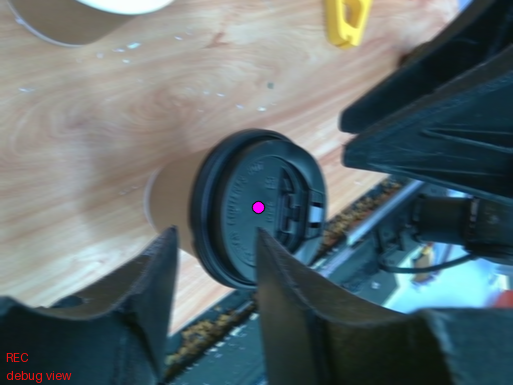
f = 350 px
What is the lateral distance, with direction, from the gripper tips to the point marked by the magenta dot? right by 2.1 cm
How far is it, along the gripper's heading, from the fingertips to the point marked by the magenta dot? approximately 2.8 cm
